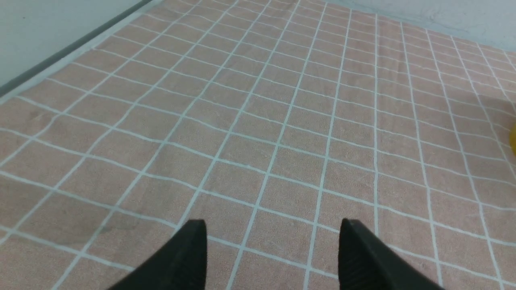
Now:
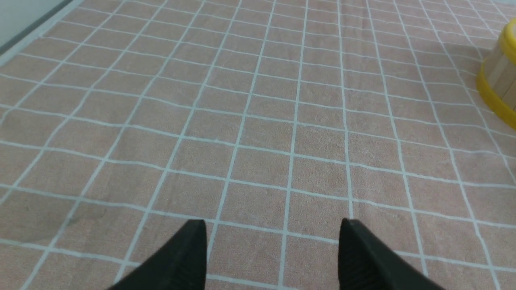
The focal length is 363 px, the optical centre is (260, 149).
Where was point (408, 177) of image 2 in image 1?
[435, 226]
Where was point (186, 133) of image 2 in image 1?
[220, 156]
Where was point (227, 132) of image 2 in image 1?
[259, 159]
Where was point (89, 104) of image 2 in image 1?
[132, 118]
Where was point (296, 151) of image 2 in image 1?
[325, 186]
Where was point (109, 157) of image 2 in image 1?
[146, 171]
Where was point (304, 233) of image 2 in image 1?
[328, 271]
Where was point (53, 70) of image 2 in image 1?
[101, 81]
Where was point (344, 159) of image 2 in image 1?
[372, 200]
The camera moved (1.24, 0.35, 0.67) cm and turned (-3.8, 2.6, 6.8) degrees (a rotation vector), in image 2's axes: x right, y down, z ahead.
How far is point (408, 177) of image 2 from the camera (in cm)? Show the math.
Same point in image 1: (435, 226)
Lens distortion: small
Without the rotation = (435, 226) rotated by (3.8, -2.6, -6.8) degrees = (420, 180)
Disparity in x = 420 - 408 = 12 px
Pixels from centre = 420 - 260 = 160 px
Depth = (focal length * move right - pixels from centre * move ahead) / disparity = (363 * 1.24 - 160 * 0.67) / 12 = (450.12 - 107.2) / 12 = 342.92 / 12 = 28.6 cm
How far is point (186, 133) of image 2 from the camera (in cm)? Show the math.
Same point in image 1: (220, 156)
Lens distortion: small
Without the rotation = (220, 156) rotated by (3.8, -2.6, -6.8) degrees = (203, 138)
Disparity in x = 203 - 186 = 17 px
Pixels from centre = 203 - 260 = -57 px
Depth = (focal length * move right - pixels from centre * move ahead) / disparity = (363 * 1.24 - (-57) * 0.67) / 17 = (450.12 - (-38.19)) / 17 = 488.31 / 17 = 28.7 cm
